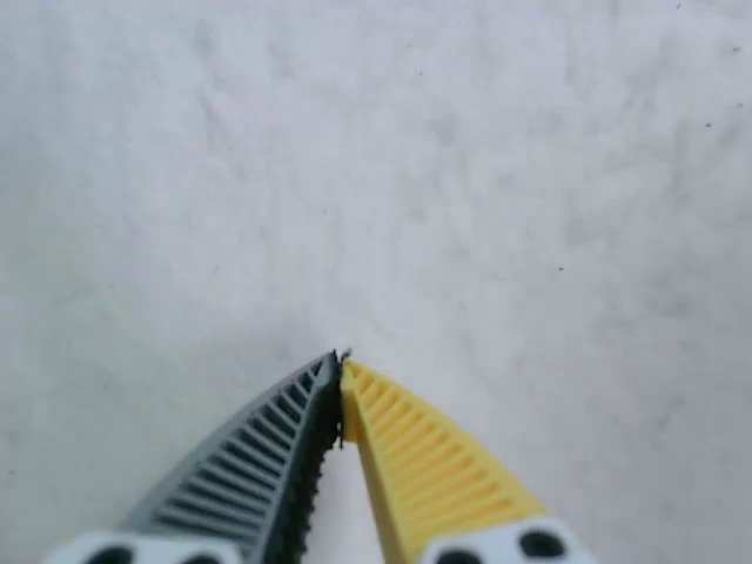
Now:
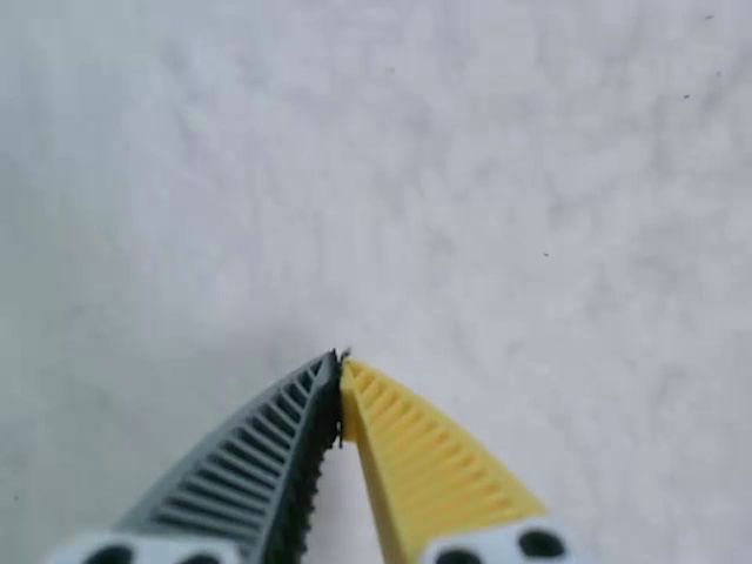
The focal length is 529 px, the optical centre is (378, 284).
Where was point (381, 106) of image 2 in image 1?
[407, 109]
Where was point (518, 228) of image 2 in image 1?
[534, 242]
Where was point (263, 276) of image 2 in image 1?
[277, 269]
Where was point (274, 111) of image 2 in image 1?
[299, 104]
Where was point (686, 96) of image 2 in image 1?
[708, 126]
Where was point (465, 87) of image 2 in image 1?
[492, 97]
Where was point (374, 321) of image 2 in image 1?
[384, 322]
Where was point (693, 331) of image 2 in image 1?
[698, 357]
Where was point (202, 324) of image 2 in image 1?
[212, 313]
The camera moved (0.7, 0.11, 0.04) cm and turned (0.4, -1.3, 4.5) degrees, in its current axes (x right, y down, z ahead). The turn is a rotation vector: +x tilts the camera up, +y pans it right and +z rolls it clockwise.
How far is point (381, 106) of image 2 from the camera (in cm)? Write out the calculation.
Same point in image 1: (407, 109)
Lens distortion: small
Without the rotation = (407, 109) rotated by (-0.4, 1.3, -4.5) degrees = (405, 111)
Disparity in x = 405 - 381 = 24 px
Pixels from centre = 405 - 378 = 27 px
Depth = (focal length * move right - pixels from centre * move ahead) / disparity = (529 * 0.7 - 27 * 0.04) / 24 = (370.3 - 1.08) / 24 = 369.22 / 24 = 15.4 cm
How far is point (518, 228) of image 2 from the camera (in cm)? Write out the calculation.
Same point in image 1: (534, 242)
Lens distortion: small
Without the rotation = (534, 242) rotated by (-0.4, 1.3, -4.5) degrees = (543, 233)
Disparity in x = 543 - 518 = 25 px
Pixels from centre = 543 - 378 = 165 px
Depth = (focal length * move right - pixels from centre * move ahead) / disparity = (529 * 0.7 - 165 * 0.04) / 25 = (370.3 - 6.6) / 25 = 363.7 / 25 = 14.5 cm
